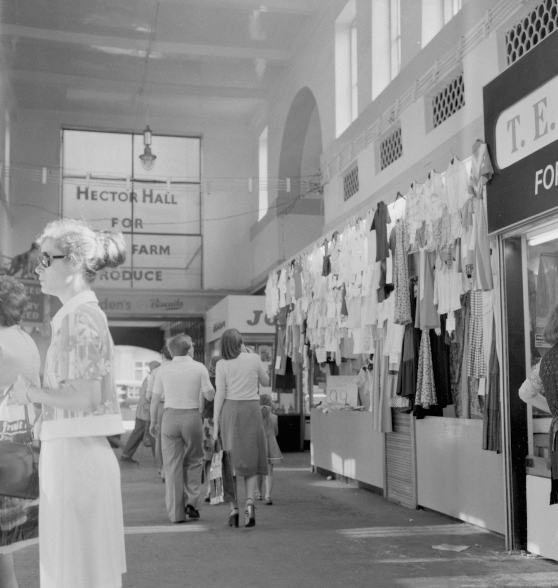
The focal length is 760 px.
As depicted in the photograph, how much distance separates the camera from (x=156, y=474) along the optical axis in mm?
8805

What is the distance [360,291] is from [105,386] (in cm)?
500

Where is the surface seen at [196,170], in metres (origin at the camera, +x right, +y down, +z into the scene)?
(-1.10, -1.65, 10.20)

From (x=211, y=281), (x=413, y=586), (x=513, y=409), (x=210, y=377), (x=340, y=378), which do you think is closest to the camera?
(x=413, y=586)

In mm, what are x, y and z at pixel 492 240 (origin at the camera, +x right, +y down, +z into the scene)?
(1316, -332, 4707)

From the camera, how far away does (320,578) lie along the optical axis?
3.92 metres

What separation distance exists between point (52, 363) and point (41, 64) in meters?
8.22

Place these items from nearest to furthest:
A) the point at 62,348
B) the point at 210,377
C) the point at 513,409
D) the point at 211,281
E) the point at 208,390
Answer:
the point at 62,348 < the point at 513,409 < the point at 208,390 < the point at 210,377 < the point at 211,281

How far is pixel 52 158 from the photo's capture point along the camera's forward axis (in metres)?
9.28

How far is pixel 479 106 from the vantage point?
5.82 meters

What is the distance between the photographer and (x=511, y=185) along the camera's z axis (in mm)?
4352

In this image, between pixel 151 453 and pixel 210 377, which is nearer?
pixel 210 377

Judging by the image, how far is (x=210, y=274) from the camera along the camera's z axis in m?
11.3

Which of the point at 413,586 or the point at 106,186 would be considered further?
the point at 106,186

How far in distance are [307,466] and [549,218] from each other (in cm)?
650

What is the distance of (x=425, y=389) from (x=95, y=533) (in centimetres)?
407

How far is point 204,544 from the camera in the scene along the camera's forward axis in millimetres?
4828

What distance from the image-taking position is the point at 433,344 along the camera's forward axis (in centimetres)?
588

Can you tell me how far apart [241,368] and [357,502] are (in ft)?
6.66

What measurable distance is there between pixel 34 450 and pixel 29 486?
107mm

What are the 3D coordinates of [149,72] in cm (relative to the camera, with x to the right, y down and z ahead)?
(-168, -287, 991)

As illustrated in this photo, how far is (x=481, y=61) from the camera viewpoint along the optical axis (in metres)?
5.75

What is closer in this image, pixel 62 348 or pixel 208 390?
pixel 62 348
